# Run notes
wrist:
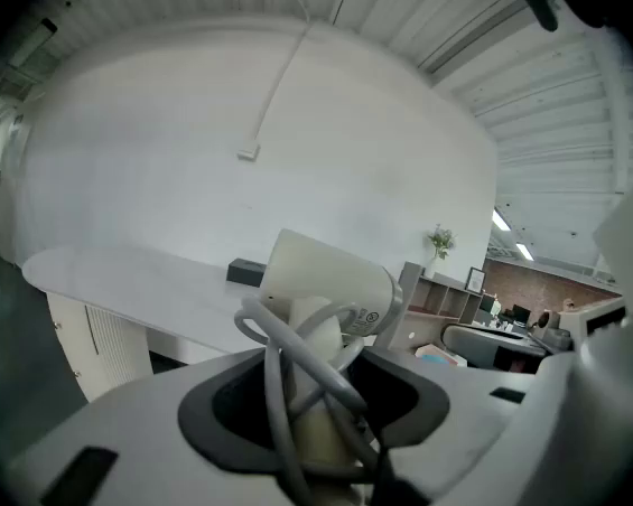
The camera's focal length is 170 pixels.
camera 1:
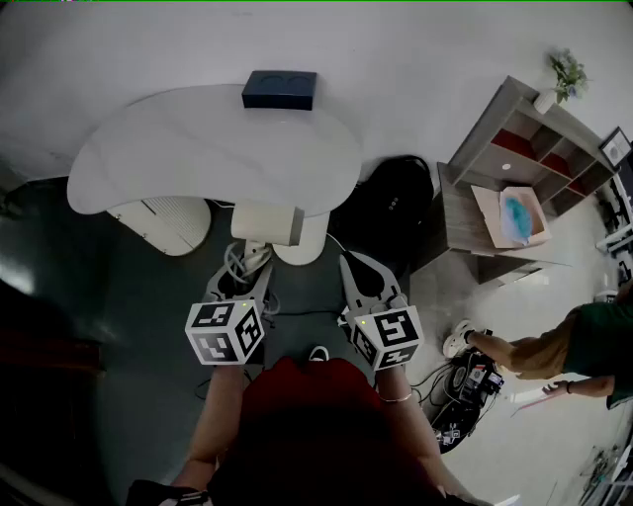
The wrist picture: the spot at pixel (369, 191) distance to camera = 85.2 cm
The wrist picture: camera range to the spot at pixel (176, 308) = 34.1 cm
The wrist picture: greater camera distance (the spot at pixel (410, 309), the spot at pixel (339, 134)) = the spot at pixel (410, 309)
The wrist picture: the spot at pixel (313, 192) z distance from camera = 79.3 cm
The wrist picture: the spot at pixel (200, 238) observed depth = 70.8 cm
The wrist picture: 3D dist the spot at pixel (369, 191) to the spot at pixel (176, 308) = 93.7 cm
